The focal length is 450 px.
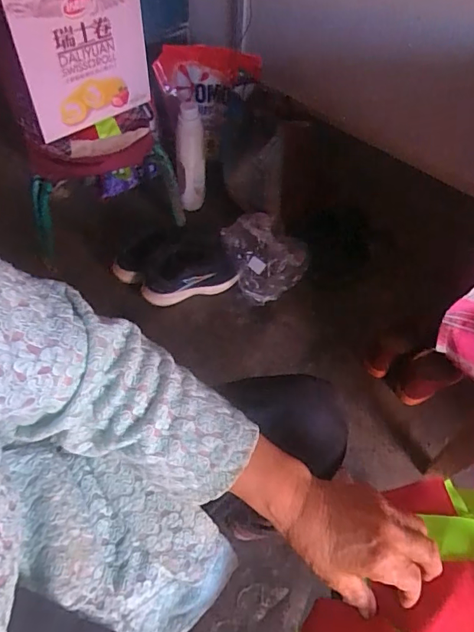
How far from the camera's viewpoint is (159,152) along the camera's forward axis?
0.996 meters

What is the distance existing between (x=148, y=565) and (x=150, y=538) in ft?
0.071

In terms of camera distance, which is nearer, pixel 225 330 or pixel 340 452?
pixel 340 452

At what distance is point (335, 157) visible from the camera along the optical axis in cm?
104.3

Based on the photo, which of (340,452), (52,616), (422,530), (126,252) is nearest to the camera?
(52,616)

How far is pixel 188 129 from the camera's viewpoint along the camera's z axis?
1039 mm

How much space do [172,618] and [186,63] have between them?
104.3 cm

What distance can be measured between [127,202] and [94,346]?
984mm

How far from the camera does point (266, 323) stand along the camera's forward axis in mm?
1072

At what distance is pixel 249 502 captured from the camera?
0.388 metres

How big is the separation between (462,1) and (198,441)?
3.251 feet

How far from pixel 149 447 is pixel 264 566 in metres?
0.560

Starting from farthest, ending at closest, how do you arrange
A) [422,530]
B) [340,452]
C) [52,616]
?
[340,452] → [422,530] → [52,616]

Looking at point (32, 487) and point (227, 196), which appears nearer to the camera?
point (32, 487)

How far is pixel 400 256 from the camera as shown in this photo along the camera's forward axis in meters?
1.080

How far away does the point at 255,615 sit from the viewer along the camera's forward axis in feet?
2.565

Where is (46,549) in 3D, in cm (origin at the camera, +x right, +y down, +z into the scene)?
(-14.3, 17.4, 38.0)

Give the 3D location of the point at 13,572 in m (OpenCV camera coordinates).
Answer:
(-0.136, 0.155, 0.311)

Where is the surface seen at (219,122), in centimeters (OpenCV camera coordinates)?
(-4.5, -50.2, 111.5)

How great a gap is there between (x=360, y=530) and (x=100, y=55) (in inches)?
36.78

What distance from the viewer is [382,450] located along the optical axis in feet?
3.041

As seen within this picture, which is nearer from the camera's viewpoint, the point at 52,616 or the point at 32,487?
the point at 52,616

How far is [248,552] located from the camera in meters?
0.843
